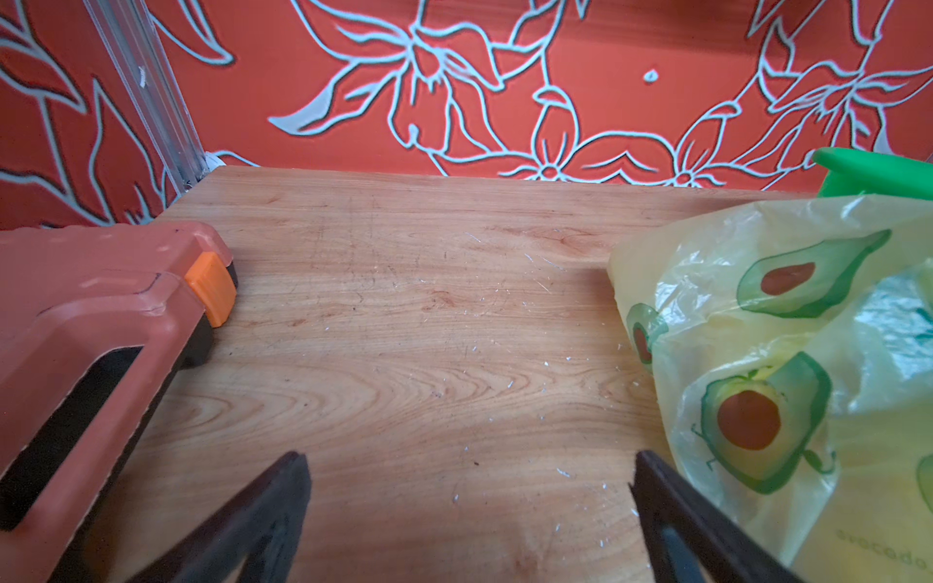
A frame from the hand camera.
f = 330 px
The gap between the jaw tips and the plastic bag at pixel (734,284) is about 0.17 meters.
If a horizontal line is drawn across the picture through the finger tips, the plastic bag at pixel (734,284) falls above it.
